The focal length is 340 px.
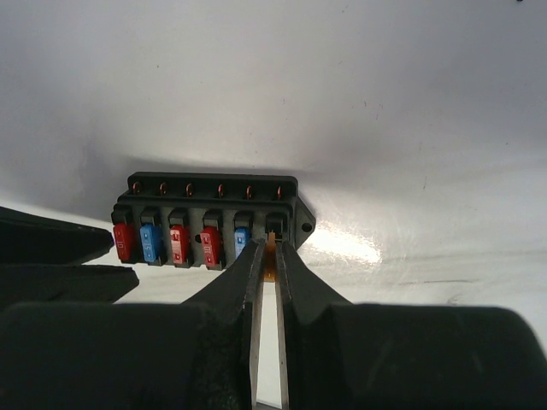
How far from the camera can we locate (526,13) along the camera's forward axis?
136 millimetres

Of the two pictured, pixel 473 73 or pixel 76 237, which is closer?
pixel 473 73

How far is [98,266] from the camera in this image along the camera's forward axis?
15.7 centimetres

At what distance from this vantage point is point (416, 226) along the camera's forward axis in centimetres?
17.9

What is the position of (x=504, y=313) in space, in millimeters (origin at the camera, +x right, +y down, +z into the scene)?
(24, 11, 34)

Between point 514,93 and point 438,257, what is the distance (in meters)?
0.088

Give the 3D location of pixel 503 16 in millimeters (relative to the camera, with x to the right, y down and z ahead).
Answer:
(94, -79, 137)

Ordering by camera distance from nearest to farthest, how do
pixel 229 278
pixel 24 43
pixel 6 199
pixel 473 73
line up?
1. pixel 229 278
2. pixel 473 73
3. pixel 24 43
4. pixel 6 199

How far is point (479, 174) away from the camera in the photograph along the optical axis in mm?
164

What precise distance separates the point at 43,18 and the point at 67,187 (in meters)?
0.090

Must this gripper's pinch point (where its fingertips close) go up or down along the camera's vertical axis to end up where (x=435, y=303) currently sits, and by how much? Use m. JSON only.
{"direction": "down", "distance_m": 0.039}

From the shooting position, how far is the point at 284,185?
0.554 feet

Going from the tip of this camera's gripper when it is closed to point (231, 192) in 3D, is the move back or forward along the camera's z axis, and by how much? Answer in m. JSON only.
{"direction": "forward", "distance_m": 0.022}

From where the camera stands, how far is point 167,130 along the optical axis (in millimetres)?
177

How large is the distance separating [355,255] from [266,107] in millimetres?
96

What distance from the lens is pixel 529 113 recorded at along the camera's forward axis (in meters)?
0.150

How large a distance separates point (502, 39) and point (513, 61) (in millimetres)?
11

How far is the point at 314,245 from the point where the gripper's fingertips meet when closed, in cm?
5.2

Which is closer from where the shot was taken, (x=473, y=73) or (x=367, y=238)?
(x=473, y=73)

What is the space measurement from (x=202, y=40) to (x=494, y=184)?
0.518 feet

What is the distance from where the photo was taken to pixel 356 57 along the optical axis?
0.151 m

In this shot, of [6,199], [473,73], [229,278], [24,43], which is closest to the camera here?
[229,278]

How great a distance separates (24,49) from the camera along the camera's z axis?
0.561 ft

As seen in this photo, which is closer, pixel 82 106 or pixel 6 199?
pixel 82 106

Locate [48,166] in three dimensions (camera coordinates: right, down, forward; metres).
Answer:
(-0.135, -0.024, 0.197)

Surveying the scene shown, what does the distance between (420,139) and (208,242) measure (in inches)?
4.41

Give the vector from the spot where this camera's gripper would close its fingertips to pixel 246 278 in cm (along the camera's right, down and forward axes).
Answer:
(-0.3, 0.3, -5.1)
